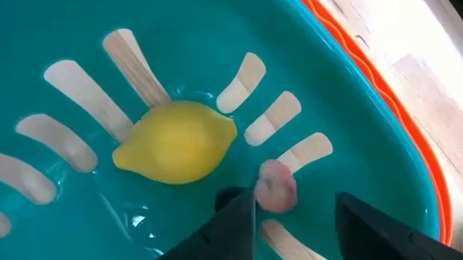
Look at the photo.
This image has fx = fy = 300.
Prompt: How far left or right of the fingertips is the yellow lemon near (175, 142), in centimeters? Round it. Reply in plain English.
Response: It's 6 cm left.

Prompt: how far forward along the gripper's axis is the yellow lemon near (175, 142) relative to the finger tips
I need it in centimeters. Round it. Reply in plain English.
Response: Estimated 4 cm.

